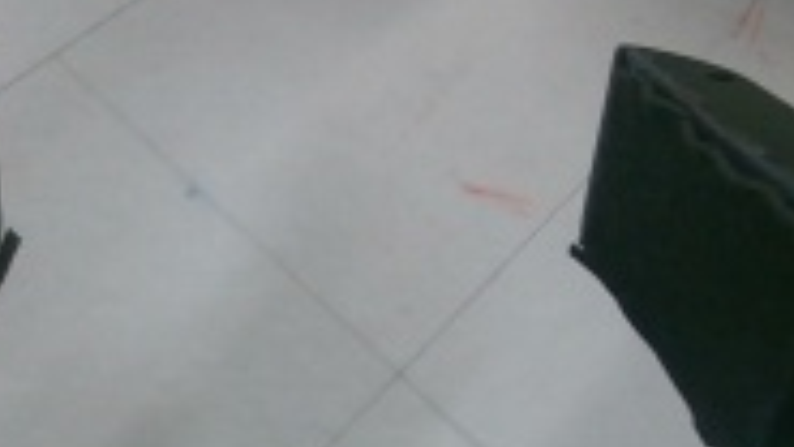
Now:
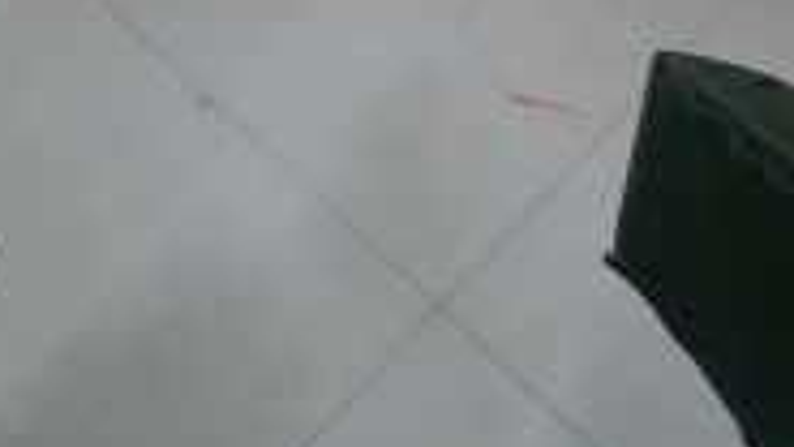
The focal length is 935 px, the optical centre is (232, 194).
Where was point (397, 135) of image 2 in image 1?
[363, 221]
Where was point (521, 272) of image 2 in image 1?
[472, 343]
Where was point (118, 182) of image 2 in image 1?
[116, 262]
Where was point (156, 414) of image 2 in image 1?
out of view
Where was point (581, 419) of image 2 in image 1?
out of view
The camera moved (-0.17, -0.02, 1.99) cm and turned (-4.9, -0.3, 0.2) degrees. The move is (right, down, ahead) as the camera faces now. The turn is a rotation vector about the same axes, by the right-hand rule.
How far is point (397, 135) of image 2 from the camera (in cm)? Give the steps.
In image 1: (363, 221)
Lens distortion: small
With the camera's turn undone = (363, 221) rotated by (4.9, 0.3, -0.2) degrees = (368, 140)
Parallax in x = 368 − 397 = -29 px
Pixels from centre = 368 − 232 = 136 px
Depth = (focal length × move right − pixels from centre × move ahead) / parallax = (935 × (-0.17) − 136 × 1.99) / (-29) = (-158.95 − 270.64) / (-29) = -429.59 / (-29) = 14.8 cm
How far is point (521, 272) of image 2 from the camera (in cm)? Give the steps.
In image 1: (472, 343)
Lens distortion: small
With the camera's turn undone = (472, 343) rotated by (4.9, 0.3, -0.2) degrees = (475, 261)
Parallax in x = 475 − 521 = -46 px
Pixels from centre = 475 − 232 = 243 px
Depth = (focal length × move right − pixels from centre × move ahead) / parallax = (935 × (-0.17) − 243 × 1.99) / (-46) = (-158.95 − 483.57) / (-46) = -642.52 / (-46) = 14.0 cm
